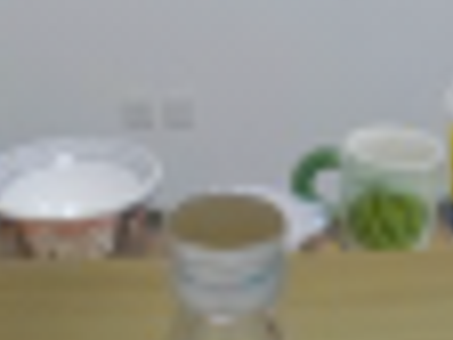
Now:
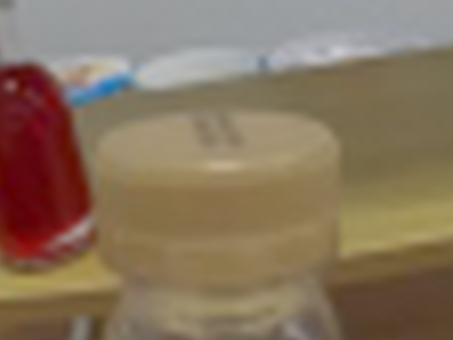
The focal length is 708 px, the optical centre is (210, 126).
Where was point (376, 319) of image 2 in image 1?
out of view
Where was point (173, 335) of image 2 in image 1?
moved
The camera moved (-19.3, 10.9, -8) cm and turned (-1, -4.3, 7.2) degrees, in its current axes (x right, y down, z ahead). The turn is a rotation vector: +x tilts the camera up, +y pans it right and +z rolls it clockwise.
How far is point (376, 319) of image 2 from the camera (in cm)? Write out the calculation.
Same point in image 1: out of view, so can't triangulate
Depth by eye ≈ 42.4 cm
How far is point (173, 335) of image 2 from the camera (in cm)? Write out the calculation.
Same point in image 1: it moved, so can't triangulate
Depth by eye ≈ 9.1 cm
